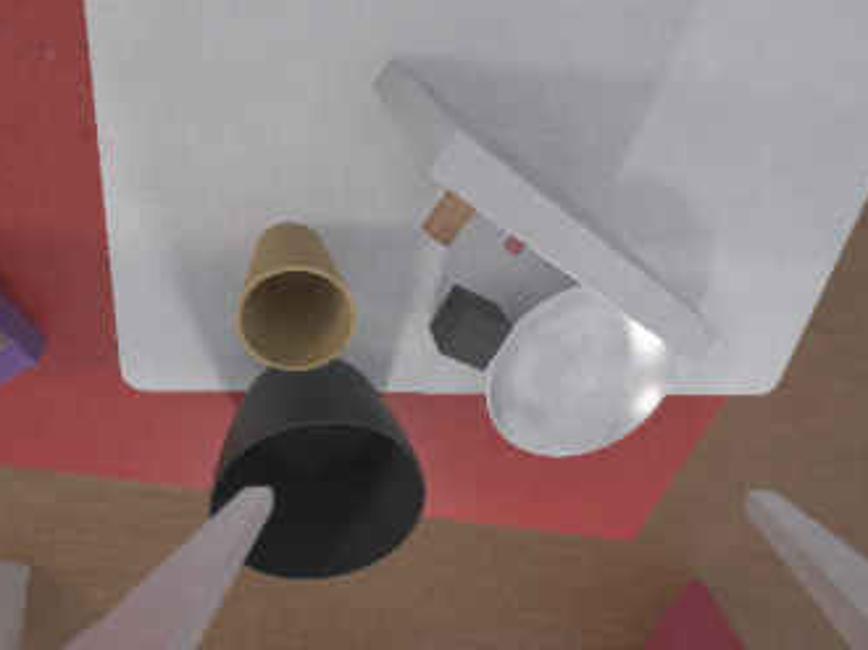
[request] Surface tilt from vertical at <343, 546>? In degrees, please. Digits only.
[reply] 7
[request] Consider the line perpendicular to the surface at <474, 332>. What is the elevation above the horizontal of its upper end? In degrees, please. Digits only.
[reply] 89
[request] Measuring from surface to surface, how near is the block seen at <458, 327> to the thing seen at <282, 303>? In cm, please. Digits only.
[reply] 9.5
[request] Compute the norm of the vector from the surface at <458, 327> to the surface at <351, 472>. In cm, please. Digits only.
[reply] 17.4
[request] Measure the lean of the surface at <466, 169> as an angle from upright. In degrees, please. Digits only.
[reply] 90
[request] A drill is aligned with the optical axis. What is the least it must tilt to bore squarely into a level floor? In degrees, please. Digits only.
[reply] 32
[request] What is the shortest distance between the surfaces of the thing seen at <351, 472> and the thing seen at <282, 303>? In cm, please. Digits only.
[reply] 3.1
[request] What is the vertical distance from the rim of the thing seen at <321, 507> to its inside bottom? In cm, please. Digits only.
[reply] 11.5
